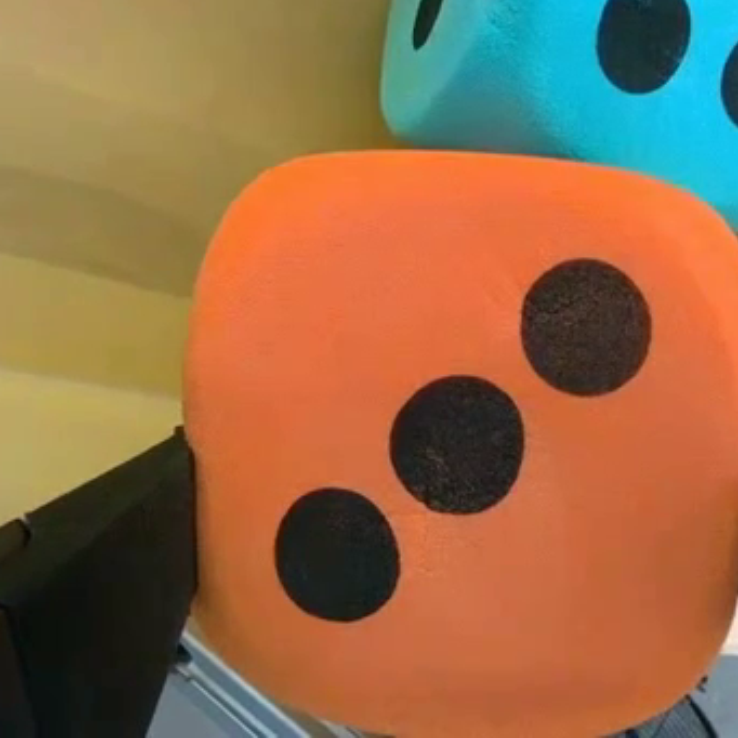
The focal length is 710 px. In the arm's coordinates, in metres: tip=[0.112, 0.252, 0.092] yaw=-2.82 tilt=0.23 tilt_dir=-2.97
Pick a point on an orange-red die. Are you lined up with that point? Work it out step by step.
Orange-red die: pixel (472, 388)
Going straight down, the gripper lands at: (479, 463)
Offset right in the image: about -0.005 m
Offset up in the image: about 0.020 m
Image right, in the arm's axes = (cos(yaw), sin(yaw)) = (cos(-2.82), sin(-2.82)) = (-0.949, -0.316)
Image up, in the arm's axes = (-sin(yaw), cos(yaw)) = (0.316, -0.949)
Move = offset right * image right + offset up * image up = -0.005 * (-0.949, -0.316) + 0.020 * (0.316, -0.949) = (0.011, -0.017) m
New position = tip + move = (0.112, 0.252) + (0.011, -0.017) = (0.123, 0.235) m
Distance to move = sqrt(0.011^2 + (-0.017)^2) = 0.02025 m
Lined up (within 0.02 m)? 0.02025 >= 0.02, so no
